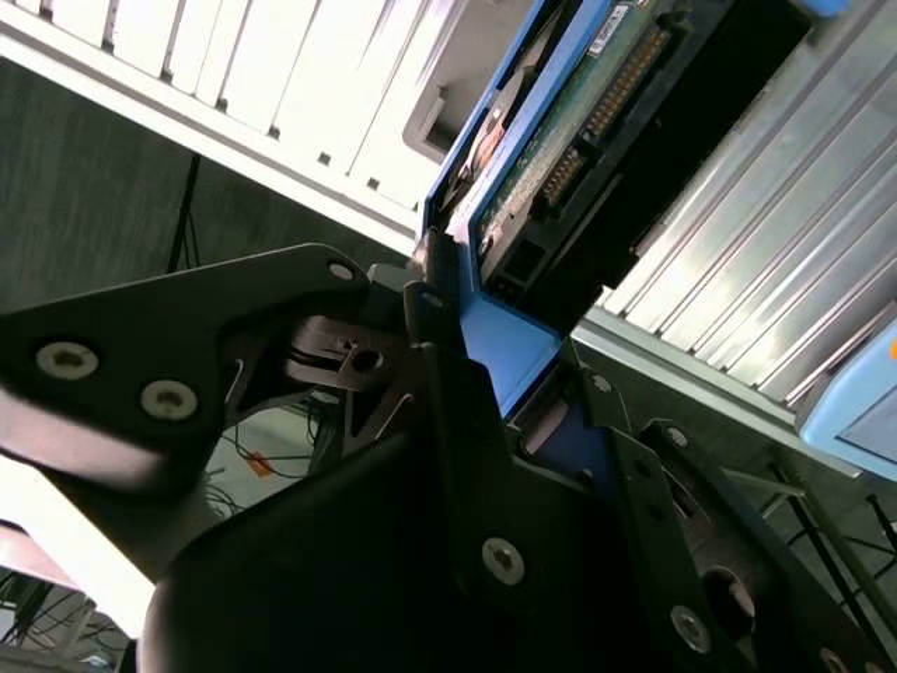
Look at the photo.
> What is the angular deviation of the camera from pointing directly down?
32 degrees
